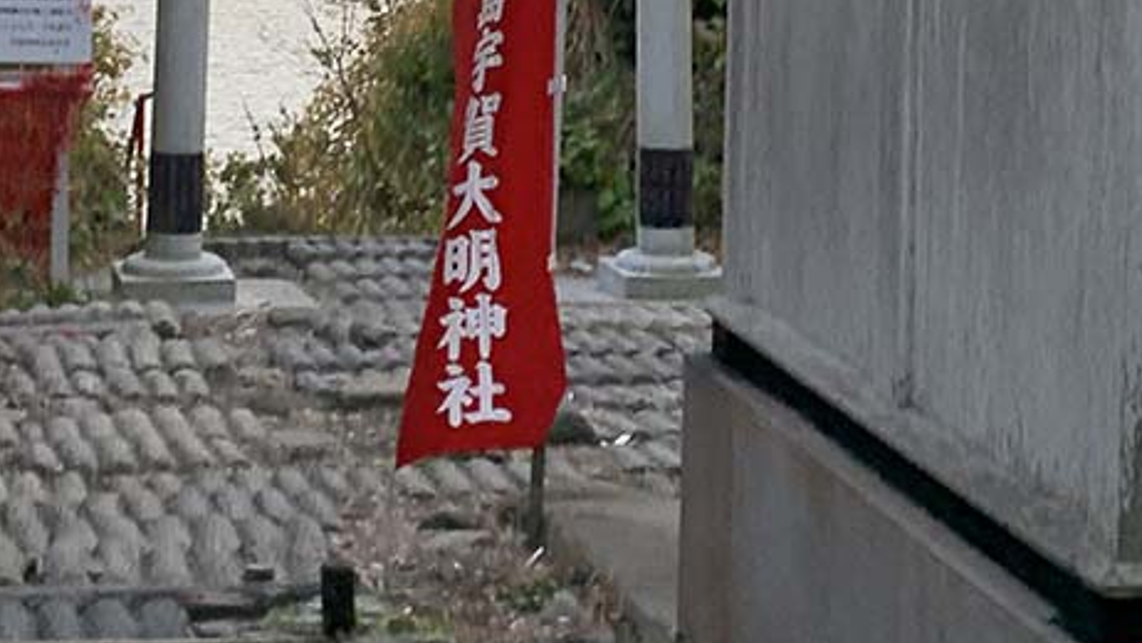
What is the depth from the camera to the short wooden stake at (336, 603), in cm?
703.5
